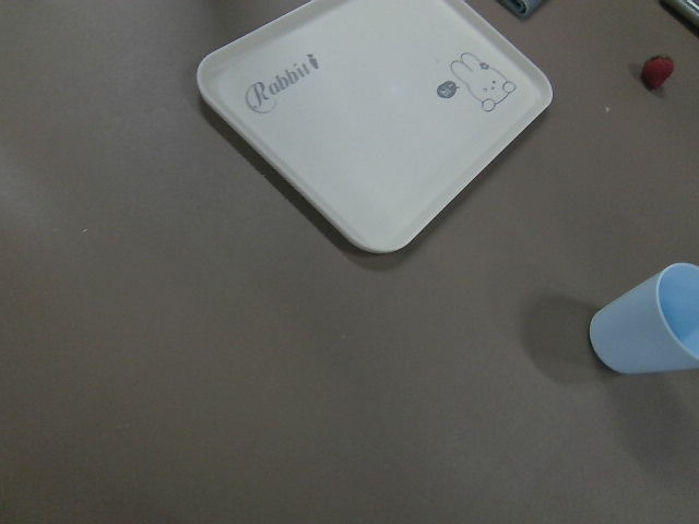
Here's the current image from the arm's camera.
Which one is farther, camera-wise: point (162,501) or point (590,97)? point (590,97)
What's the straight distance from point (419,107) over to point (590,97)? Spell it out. nine inches
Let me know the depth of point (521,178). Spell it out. nineteen inches
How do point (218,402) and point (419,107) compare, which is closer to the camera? point (218,402)
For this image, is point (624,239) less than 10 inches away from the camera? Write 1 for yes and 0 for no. 0
